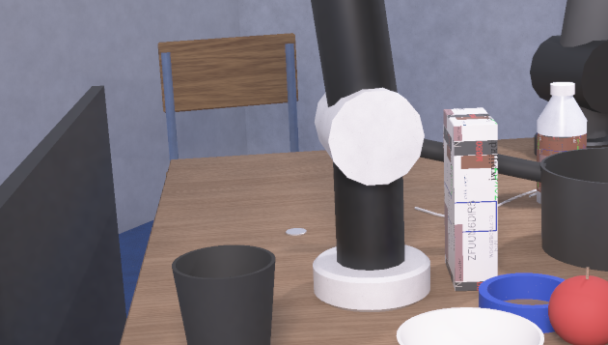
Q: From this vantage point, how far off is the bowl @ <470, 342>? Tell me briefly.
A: Approximately 0.848 meters.
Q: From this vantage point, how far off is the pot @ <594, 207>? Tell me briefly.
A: Approximately 1.005 meters.
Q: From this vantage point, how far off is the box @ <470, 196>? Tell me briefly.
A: Approximately 0.957 meters.
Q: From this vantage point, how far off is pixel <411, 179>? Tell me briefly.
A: Approximately 1.422 meters.
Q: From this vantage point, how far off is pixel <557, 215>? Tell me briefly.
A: Approximately 1.044 meters.
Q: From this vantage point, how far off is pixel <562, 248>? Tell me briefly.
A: Approximately 1.047 meters.
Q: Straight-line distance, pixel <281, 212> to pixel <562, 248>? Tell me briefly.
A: About 0.391 meters, straight-line.
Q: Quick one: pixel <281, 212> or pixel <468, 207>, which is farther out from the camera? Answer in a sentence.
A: Pixel <281, 212> is more distant.
